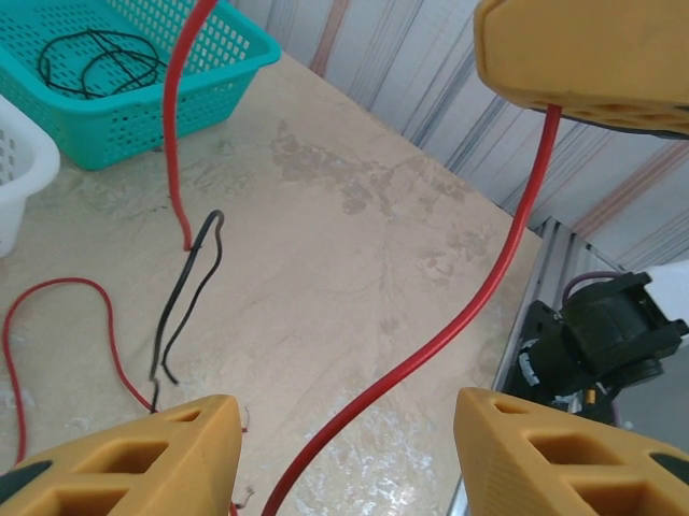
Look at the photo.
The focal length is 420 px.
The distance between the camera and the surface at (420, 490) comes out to 34.1cm.
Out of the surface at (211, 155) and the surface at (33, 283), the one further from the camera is the surface at (211, 155).
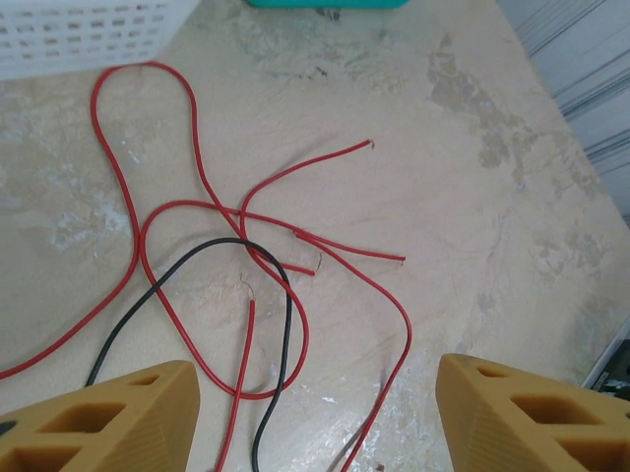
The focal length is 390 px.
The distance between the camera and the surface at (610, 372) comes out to 39.1cm.
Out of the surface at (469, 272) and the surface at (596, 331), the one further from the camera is the surface at (596, 331).
